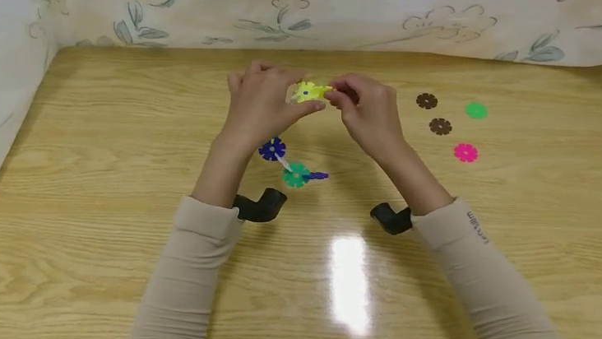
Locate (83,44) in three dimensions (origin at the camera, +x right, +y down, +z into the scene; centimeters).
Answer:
(-38.4, -24.5, 66.3)

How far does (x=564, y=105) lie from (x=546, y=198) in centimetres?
18.6

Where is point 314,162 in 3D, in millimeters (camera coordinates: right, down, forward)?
(19, -12, 559)

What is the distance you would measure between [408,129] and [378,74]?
4.93 inches

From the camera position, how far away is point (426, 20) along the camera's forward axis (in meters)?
0.504

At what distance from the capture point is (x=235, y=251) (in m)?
0.505

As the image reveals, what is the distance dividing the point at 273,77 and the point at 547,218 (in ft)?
1.343

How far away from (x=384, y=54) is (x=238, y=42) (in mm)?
250

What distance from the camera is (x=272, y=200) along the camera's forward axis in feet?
1.393

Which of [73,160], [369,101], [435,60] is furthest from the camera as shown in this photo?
[435,60]

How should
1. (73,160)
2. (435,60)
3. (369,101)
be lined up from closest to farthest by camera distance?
1. (369,101)
2. (73,160)
3. (435,60)

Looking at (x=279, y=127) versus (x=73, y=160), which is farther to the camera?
(x=73, y=160)

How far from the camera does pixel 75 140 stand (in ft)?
1.852

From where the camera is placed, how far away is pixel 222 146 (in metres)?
0.375

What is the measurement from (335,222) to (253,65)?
24.7cm

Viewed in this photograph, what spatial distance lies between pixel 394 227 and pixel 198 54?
0.468 m

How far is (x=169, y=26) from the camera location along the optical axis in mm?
559

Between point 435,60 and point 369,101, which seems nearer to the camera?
point 369,101

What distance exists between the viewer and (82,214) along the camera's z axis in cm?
52.1

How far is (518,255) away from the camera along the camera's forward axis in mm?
490

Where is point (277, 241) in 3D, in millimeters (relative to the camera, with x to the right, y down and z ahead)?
(-30, 102, 508)

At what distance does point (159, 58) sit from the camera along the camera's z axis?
65.5 centimetres
